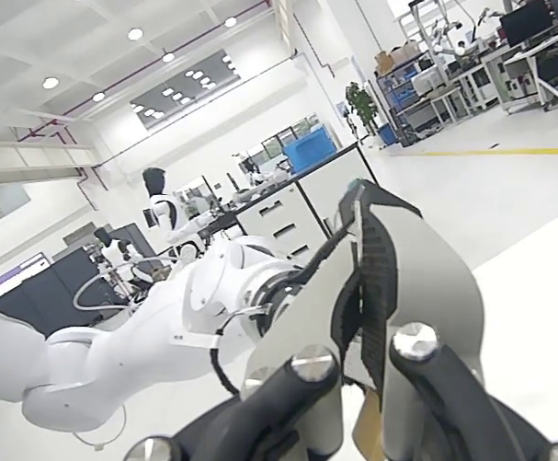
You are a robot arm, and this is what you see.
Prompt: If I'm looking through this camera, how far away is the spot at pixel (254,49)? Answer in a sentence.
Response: The photo places the spot at pixel (254,49) at a depth of 7.29 metres.

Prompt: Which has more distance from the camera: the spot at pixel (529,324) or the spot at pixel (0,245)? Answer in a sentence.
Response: Comparing the spot at pixel (529,324) and the spot at pixel (0,245), the more distant object is the spot at pixel (0,245).

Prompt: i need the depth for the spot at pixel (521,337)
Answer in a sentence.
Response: The spot at pixel (521,337) lies at roughly 0.48 metres from the camera.

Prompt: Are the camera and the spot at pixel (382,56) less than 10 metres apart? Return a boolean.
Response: true

